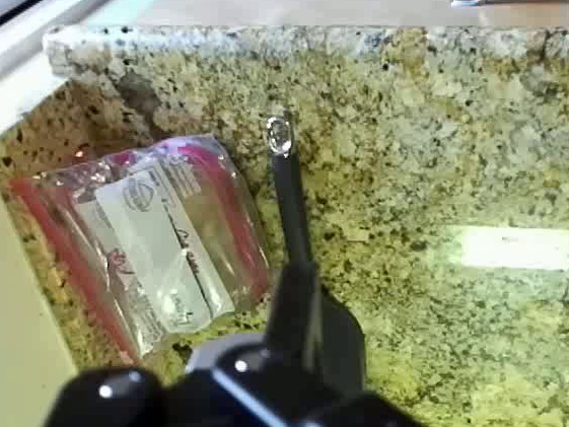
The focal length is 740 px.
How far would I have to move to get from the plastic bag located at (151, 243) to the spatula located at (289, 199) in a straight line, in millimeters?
117 millimeters or so.
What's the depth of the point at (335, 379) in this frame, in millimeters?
The depth is 751 millimeters.
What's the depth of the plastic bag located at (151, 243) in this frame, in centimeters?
61.9 centimeters from the camera.
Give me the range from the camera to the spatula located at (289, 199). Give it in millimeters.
633 millimeters or so.
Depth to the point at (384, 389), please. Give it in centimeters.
It's about 75.4 centimeters away.
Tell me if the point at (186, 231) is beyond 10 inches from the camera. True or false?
true
